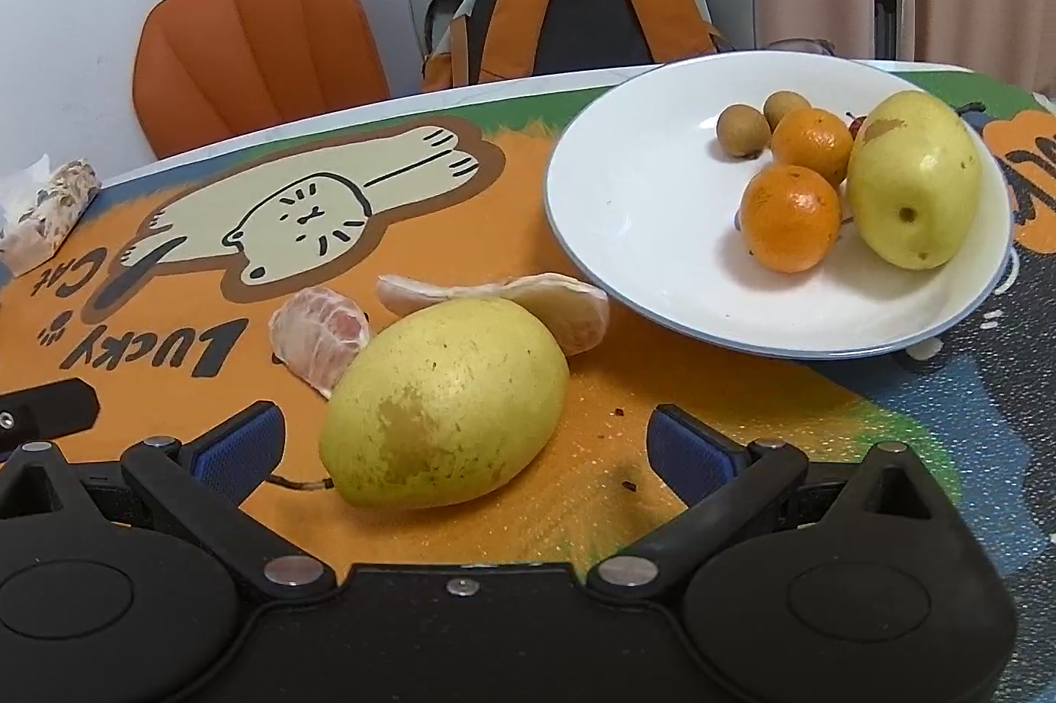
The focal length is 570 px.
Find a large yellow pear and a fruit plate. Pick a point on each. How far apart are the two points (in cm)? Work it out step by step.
Large yellow pear: pixel (447, 405), depth ≈ 15.3 cm
Fruit plate: pixel (643, 192), depth ≈ 25.3 cm
Gap in the image plane ≈ 11.4 cm
Depth gap = 25.3 − 15.3 = 10.0 cm
Total distance = √(gap in the image plane² + depth gap²) = √(11.4² + 10.0²) = 15.2 cm
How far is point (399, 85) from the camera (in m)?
1.069
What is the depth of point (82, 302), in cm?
39.9
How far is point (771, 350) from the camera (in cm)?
14.5
